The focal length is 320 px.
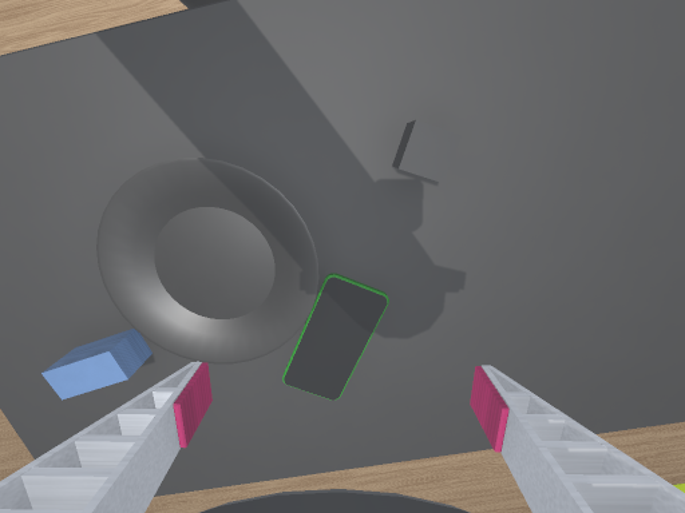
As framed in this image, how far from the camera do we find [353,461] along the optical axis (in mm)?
420

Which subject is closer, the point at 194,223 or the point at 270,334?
the point at 194,223

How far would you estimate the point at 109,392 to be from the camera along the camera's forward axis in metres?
0.39

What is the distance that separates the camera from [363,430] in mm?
403

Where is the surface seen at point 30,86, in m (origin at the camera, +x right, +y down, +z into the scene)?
(-0.271, -0.148, 0.281)

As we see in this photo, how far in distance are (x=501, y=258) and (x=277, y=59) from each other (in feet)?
0.92

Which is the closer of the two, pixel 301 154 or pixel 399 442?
pixel 301 154

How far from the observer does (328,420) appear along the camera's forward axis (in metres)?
0.40

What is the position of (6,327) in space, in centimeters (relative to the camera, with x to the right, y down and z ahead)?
(-37.2, 7.9, 35.8)

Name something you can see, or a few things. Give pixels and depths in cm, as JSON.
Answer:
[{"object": "block", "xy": [426, 150], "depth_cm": 25.9}, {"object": "phone", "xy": [335, 335], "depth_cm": 35.0}]

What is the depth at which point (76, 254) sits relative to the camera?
1.084 ft

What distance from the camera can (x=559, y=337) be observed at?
359 mm

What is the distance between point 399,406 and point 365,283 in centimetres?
16.7

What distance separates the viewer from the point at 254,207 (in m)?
0.30

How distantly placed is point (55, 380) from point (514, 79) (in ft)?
1.71

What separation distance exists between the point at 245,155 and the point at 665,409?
56.1 centimetres

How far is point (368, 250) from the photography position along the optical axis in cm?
32.7
